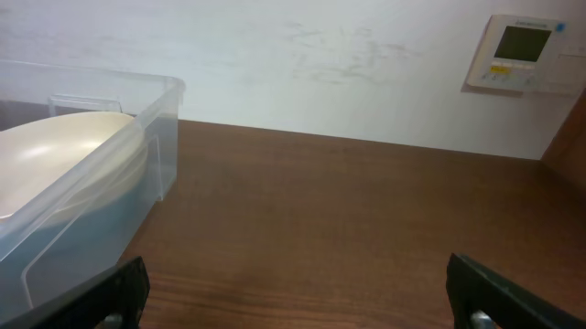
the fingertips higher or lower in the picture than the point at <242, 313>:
higher
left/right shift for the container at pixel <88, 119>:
0.264 metres to the left
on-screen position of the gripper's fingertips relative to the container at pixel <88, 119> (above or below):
below
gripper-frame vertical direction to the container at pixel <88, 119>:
down
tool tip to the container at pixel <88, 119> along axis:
0.298 metres
